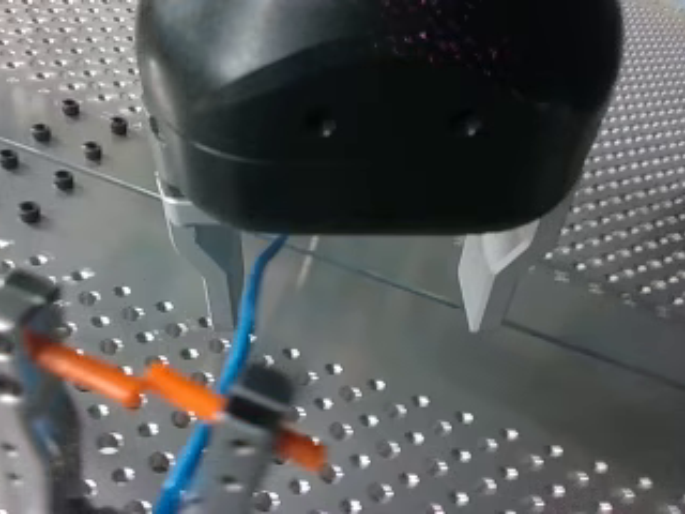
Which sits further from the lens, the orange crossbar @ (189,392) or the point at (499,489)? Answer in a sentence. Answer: The point at (499,489) is further.
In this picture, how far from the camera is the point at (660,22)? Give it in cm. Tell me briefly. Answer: Close to 82.3 cm.
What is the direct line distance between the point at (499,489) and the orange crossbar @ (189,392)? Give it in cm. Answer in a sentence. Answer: They're about 22.8 cm apart.
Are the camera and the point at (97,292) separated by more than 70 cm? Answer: no
